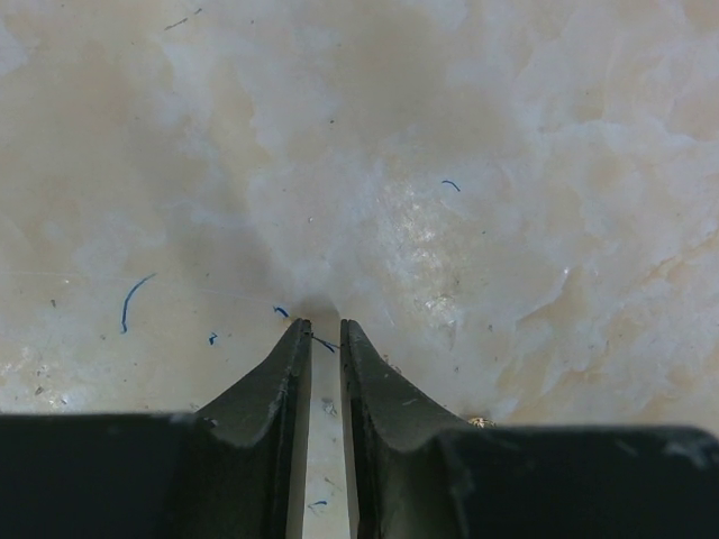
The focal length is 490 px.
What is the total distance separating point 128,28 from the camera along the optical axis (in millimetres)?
135

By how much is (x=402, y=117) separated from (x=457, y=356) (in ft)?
0.265

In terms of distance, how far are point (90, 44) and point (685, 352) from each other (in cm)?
22.2

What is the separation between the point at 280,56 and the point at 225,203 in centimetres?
4.7

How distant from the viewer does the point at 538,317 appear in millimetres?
170

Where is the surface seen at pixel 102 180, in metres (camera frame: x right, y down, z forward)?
(-0.077, -0.027, 0.140)

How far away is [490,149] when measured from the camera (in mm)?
159

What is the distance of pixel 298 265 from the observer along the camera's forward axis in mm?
154

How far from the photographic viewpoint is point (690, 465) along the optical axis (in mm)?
33

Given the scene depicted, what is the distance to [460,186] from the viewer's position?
159 mm

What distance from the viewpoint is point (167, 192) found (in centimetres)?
14.4

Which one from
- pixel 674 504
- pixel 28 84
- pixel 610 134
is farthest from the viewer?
pixel 610 134

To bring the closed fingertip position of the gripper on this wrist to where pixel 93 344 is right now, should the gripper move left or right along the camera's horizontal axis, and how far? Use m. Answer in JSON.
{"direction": "left", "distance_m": 0.073}

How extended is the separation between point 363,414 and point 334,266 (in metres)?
0.079

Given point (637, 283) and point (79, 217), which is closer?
point (79, 217)

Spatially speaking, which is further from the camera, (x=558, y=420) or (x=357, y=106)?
(x=558, y=420)

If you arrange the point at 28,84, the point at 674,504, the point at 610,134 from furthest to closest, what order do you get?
1. the point at 610,134
2. the point at 28,84
3. the point at 674,504

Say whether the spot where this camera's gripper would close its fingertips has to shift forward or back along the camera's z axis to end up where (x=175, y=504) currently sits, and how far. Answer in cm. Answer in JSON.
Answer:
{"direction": "back", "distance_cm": 11.8}

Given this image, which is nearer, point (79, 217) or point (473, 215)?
point (79, 217)

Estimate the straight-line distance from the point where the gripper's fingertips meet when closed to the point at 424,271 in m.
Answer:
0.039

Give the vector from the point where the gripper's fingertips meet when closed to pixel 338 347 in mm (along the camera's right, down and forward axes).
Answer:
(4, 6, 11)

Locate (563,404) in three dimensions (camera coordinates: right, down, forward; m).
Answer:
(0.072, 0.048, 0.177)

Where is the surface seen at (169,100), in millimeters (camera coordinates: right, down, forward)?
(-57, -50, 140)

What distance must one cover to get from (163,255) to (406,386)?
91 millimetres

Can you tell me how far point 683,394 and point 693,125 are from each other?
0.313 ft

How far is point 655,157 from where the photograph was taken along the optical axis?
0.169 metres

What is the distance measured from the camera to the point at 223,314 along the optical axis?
15.2 cm
